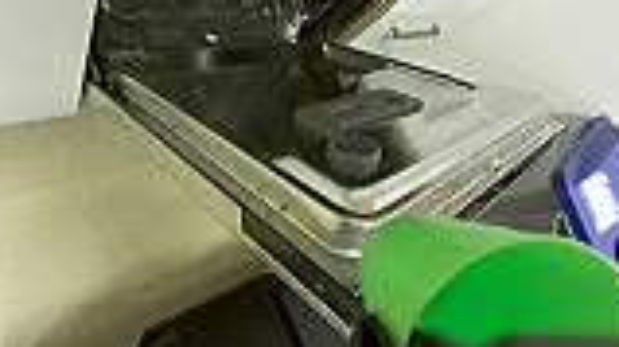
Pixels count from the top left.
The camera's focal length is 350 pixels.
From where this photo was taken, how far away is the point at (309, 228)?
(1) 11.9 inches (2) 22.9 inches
1
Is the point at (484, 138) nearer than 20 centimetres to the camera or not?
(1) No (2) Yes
1
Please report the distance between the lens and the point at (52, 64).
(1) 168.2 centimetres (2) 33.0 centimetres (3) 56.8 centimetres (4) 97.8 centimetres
3
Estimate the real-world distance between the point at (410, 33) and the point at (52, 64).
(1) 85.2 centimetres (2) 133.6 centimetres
1
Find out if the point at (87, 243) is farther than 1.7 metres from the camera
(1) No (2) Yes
1
